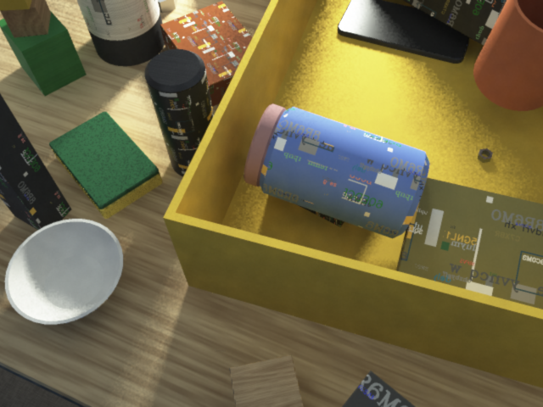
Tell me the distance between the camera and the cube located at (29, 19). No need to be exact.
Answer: About 24 inches
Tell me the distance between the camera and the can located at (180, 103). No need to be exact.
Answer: About 19 inches
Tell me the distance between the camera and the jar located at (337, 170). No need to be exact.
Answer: About 18 inches
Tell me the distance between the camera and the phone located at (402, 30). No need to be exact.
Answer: About 27 inches
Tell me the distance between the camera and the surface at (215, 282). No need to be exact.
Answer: About 19 inches
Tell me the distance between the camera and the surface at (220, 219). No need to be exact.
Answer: About 21 inches
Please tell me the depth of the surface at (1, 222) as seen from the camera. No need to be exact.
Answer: About 22 inches
